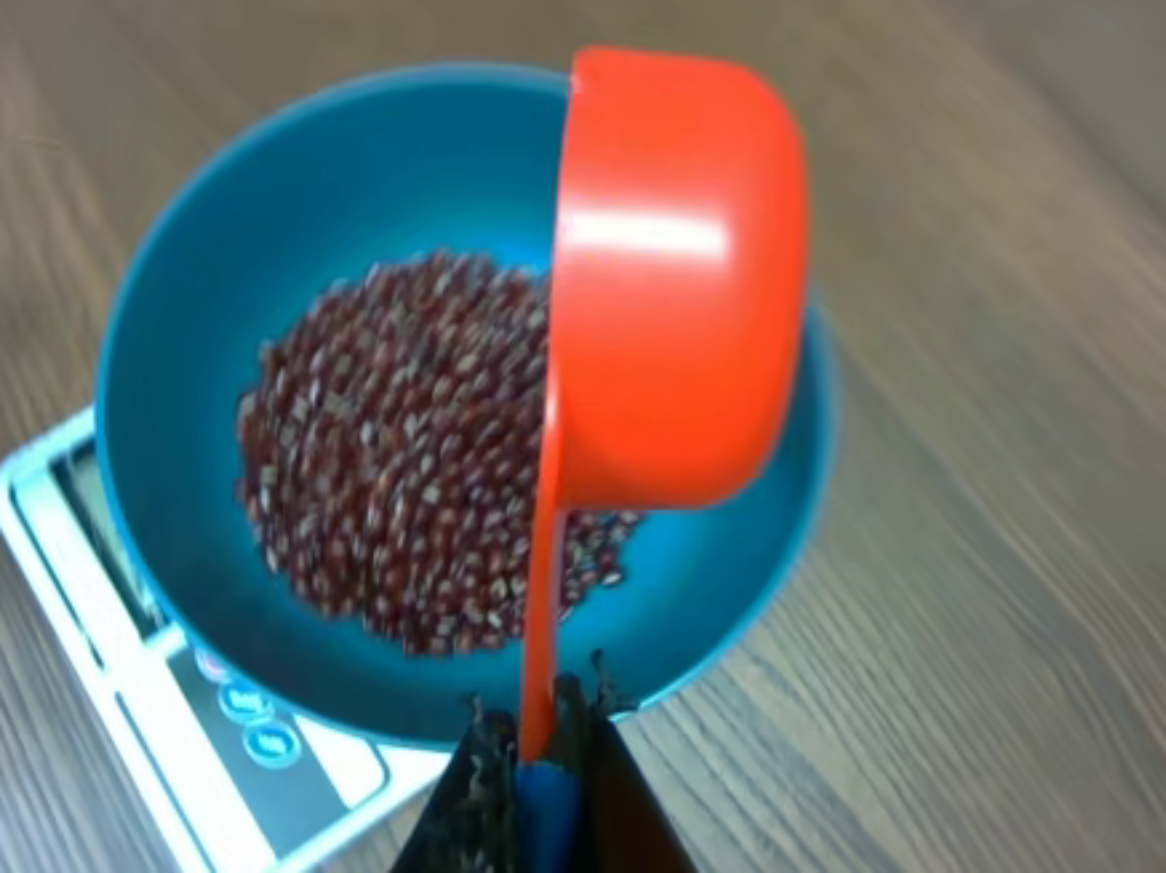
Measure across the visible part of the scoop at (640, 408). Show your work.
Physical size ~ 2.9 cm
Opposite edges: (546, 402), (783, 419)
Size in the image = sqrt((783 - 546)**2 + (419 - 402)**2) = 238 px
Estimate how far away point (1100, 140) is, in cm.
37.1
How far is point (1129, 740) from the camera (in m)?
0.289
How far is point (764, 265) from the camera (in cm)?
9.6
